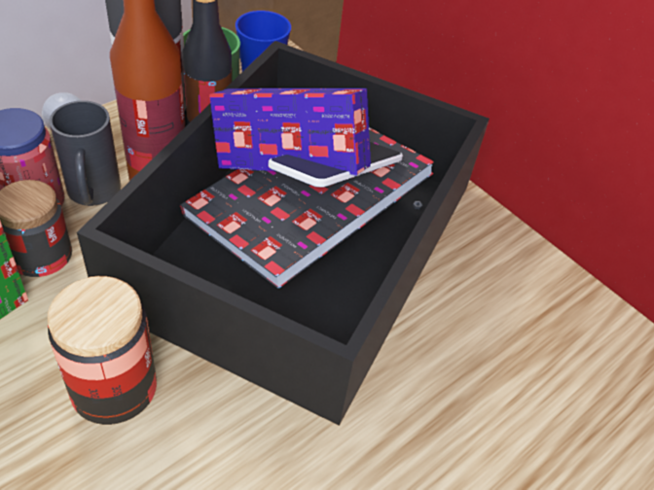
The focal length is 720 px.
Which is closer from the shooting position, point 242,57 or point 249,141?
point 249,141

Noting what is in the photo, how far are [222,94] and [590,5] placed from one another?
18.15 inches

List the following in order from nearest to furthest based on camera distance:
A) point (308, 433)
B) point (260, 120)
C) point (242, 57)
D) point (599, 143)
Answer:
point (308, 433) → point (260, 120) → point (599, 143) → point (242, 57)

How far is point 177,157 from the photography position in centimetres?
81.2

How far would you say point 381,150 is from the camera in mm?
852

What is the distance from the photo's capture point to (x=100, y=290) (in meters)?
0.646

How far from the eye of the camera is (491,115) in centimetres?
108.9

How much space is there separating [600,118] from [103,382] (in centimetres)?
69.3

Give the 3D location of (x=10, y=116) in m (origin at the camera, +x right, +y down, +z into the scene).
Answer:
(-0.354, -0.144, 0.811)

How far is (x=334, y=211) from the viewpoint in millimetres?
806

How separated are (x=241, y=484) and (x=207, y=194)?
332mm

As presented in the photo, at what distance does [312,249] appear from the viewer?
0.766 metres

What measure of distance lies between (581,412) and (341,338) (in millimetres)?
265

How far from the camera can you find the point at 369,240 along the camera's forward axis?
895 millimetres

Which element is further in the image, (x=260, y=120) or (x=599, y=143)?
(x=599, y=143)

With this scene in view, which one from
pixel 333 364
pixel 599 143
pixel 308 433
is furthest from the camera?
pixel 599 143

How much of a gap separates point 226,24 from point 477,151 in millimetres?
1437

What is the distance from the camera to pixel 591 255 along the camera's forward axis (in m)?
1.060

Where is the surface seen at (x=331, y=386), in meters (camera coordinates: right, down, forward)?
(0.004, 0.134, 0.684)

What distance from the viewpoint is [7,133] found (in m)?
0.792

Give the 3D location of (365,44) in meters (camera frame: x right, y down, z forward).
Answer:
(0.066, -0.345, 1.244)

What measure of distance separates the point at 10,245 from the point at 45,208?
0.196 ft

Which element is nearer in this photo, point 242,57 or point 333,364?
point 333,364
